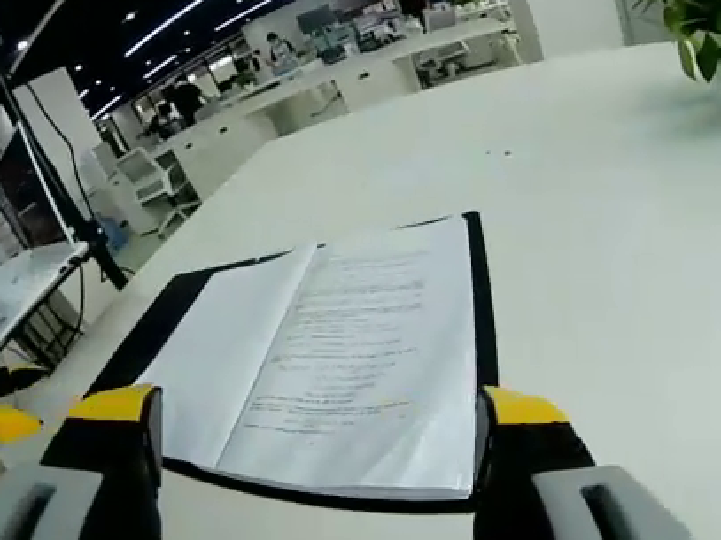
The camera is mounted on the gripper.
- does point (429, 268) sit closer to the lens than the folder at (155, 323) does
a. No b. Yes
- b
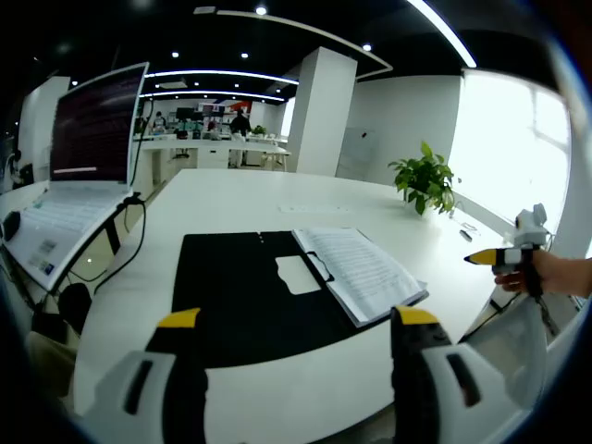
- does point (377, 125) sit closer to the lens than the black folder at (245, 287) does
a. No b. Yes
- a
